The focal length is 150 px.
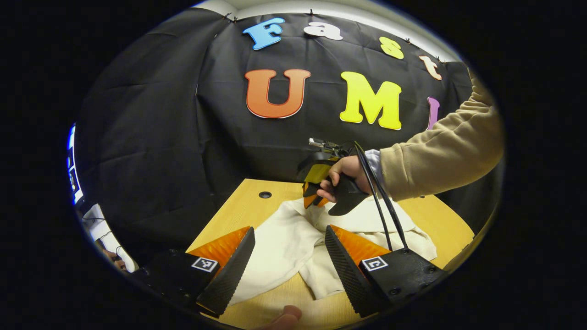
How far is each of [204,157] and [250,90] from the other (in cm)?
44.7

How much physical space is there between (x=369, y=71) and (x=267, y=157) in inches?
28.30

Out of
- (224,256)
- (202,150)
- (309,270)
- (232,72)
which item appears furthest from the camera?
(202,150)

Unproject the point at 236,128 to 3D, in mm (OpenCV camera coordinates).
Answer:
(-260, -212, 627)

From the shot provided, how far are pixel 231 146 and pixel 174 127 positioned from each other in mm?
328

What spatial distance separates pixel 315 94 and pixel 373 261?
0.667 meters

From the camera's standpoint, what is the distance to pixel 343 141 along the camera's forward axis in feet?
2.064

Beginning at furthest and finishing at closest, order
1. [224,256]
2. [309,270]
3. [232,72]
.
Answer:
[232,72] → [309,270] → [224,256]

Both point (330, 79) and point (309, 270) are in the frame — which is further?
point (330, 79)

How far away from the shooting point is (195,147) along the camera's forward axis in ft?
2.076

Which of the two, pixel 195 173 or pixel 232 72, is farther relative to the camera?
pixel 195 173

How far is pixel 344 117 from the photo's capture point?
1.925 feet

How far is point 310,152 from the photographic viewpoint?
0.662m

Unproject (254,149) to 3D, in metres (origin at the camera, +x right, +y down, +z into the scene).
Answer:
(-0.179, -0.100, 0.663)

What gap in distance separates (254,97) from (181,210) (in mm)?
790

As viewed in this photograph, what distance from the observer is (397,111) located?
540 millimetres

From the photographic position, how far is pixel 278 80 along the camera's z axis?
0.553 meters

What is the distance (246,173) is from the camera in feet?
2.409

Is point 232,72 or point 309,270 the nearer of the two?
point 309,270

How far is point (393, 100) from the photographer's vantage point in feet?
1.715

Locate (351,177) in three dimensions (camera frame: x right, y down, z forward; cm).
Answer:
(9.9, 1.7, 23.3)

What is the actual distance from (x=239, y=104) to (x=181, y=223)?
821 mm

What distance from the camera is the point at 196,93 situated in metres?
0.530
